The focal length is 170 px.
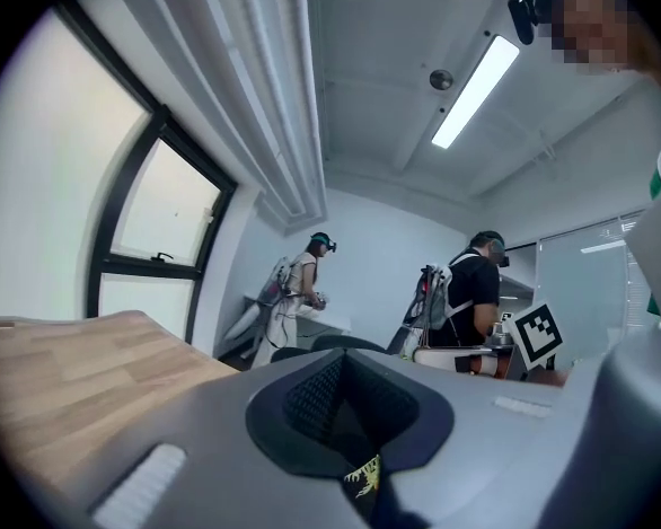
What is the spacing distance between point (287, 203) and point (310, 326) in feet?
5.162

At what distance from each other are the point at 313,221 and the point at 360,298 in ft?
4.160

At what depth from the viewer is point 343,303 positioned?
7.291ft

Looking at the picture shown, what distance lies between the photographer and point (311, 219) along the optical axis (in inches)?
94.73

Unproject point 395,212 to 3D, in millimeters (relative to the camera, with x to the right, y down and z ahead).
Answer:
(948, -773, 2339)

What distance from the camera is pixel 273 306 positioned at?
1384 millimetres

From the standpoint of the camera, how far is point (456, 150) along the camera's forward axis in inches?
71.54

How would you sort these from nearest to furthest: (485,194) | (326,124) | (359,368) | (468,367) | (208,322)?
(359,368) → (468,367) → (208,322) → (326,124) → (485,194)

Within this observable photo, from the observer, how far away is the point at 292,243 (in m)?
2.378

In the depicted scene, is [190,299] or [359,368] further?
[190,299]

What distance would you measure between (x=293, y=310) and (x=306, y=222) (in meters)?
1.408

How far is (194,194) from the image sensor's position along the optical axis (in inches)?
42.81

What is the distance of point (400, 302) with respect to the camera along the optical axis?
2166 mm

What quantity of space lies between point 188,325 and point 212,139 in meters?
1.540

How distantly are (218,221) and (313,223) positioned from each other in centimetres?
129.1

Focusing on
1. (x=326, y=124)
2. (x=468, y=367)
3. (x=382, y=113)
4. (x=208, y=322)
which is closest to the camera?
(x=468, y=367)

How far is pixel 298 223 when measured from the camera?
2.410 metres

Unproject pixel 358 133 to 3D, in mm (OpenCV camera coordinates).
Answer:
(371, -1902, 2090)

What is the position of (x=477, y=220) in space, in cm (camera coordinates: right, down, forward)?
(254.8, -79.0, 231.1)

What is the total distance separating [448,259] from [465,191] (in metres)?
1.441

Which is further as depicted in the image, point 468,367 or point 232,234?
point 232,234

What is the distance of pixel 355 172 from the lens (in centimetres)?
252.2

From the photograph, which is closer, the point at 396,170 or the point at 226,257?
the point at 226,257
